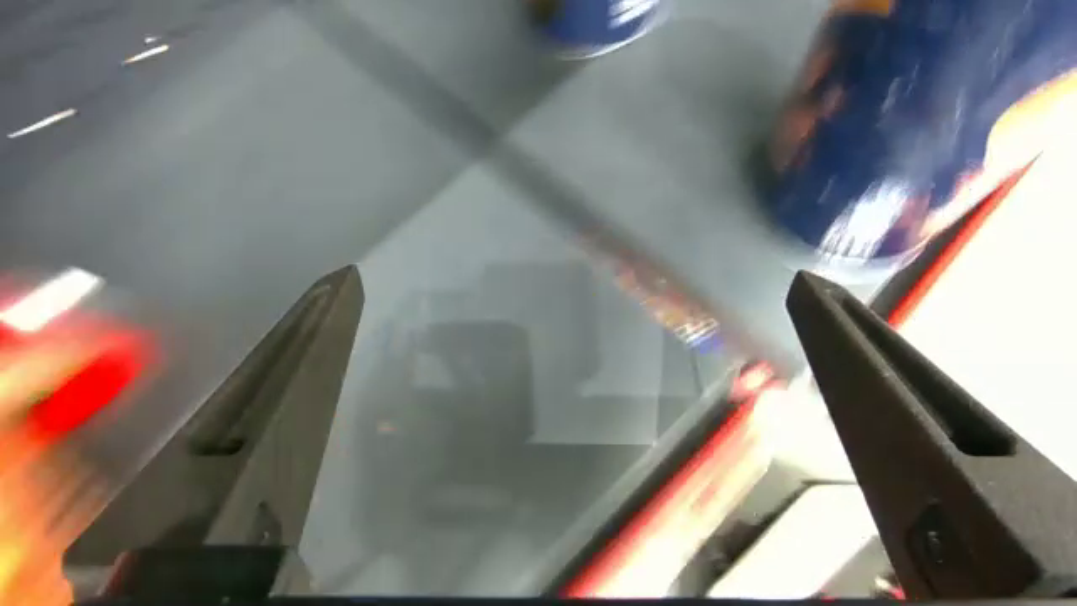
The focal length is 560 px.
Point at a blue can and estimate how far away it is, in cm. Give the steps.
Position in the image: (589, 26)
Edge pixels: (539, 29), (648, 29)
Apparent size = 648 − 539 = 109 px
True size ≈ 5.1 cm
Depth = focal length × true size ÷ apparent size = 560 × 5.1 ÷ 109 = 26.2 cm
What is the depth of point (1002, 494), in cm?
7.5
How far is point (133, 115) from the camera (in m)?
0.262
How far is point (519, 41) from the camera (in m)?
0.260
